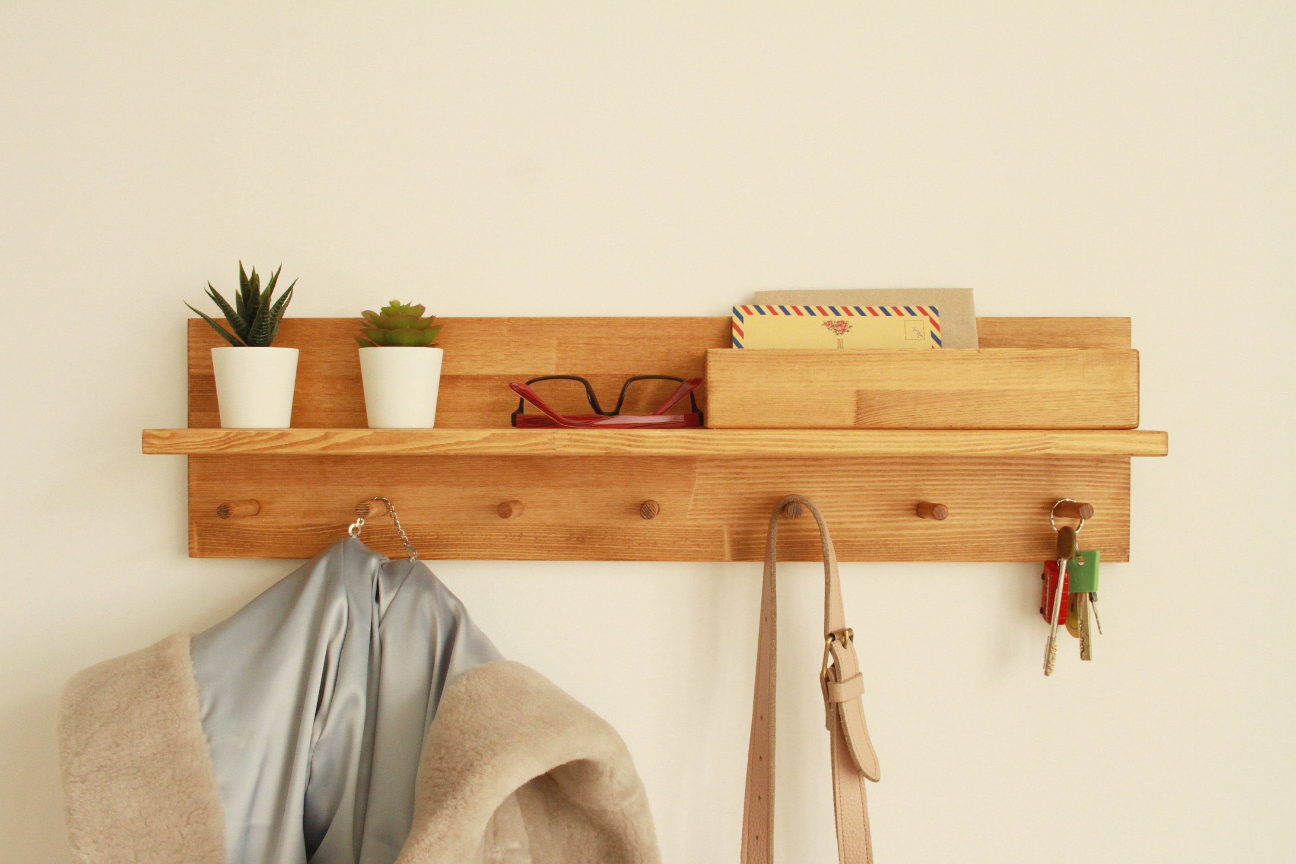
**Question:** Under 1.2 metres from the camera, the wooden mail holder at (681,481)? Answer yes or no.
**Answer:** Yes

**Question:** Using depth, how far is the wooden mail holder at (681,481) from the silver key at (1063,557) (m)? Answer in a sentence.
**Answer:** Taking depth into account, the wooden mail holder at (681,481) and the silver key at (1063,557) are 0.294 metres apart.

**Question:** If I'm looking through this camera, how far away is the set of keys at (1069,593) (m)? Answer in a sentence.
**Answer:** Along the camera's viewing axis, the set of keys at (1069,593) is 0.633 metres out.

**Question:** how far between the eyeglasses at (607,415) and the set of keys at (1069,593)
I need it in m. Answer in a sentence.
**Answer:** The distance of the eyeglasses at (607,415) from the set of keys at (1069,593) is about 0.380 metres.

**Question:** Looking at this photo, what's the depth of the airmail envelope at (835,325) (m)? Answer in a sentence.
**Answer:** In camera coordinates, the airmail envelope at (835,325) has a depth of 0.626 metres.

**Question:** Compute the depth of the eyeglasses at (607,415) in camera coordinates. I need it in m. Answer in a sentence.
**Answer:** From the viewpoint of this photo, the eyeglasses at (607,415) is 0.619 metres away.

